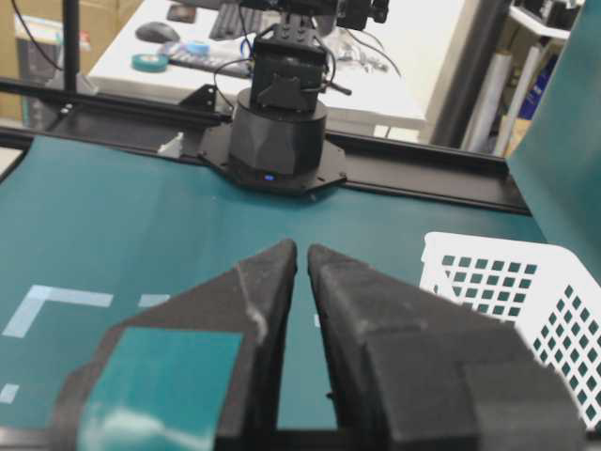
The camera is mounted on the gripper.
* **the point at 464,384 depth value:** 0.078 metres
* **the point at 236,214 depth value:** 0.736 metres
* **the point at 162,365 depth value:** 0.080 metres
* **the point at 257,194 depth value:** 0.789 metres
